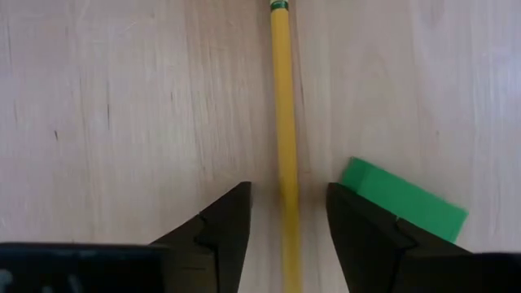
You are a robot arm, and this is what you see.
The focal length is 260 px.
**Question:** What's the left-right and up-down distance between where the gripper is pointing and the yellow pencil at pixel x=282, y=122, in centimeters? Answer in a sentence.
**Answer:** Along its own axes, the gripper should go toward the yellow pencil at pixel x=282, y=122 by 0.3 cm left and 3.1 cm up.

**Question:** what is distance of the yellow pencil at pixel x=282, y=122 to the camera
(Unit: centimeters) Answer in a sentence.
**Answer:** The distance from the camera to the yellow pencil at pixel x=282, y=122 comes out to 9.9 cm.

